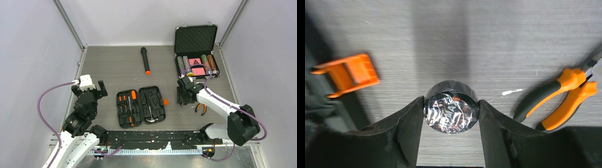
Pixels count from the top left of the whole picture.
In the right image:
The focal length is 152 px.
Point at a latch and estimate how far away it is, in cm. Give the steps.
Position in the image: (347, 74)
Edge pixels: (339, 59), (350, 92)
Span in pixels = √((350 - 339)² + (92 - 59)²) = 35 px
True span ≈ 3.8 cm
Depth = focal length × true span / span in pixels = 152 × 3.8 / 35 = 16.5 cm
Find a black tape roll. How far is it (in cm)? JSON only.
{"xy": [451, 110], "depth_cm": 13.1}
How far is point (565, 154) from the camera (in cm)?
3.7
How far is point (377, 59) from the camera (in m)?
0.175
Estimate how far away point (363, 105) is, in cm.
20.5
